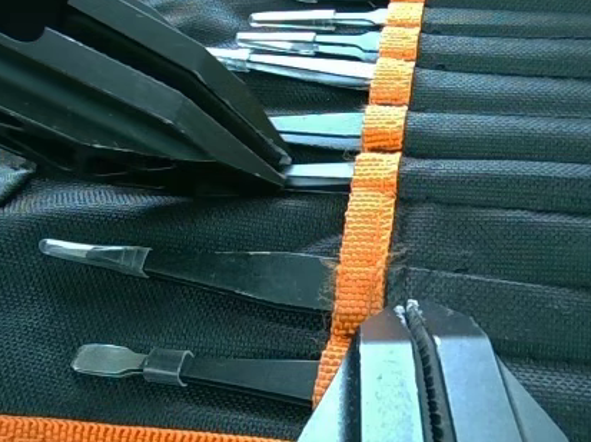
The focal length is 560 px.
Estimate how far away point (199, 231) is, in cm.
12.3
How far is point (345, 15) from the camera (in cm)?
14.7
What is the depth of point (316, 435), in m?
0.066
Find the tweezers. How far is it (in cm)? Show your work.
Position in the image: (361, 45)
Edge pixels: (246, 47), (378, 47)
Size in the image = 378 - 246 = 132 px
Actual size ≈ 3.4 cm
Distance from the camera = focal length * actual size / size in the image = 560 * 3.4 / 132 = 14.4 cm
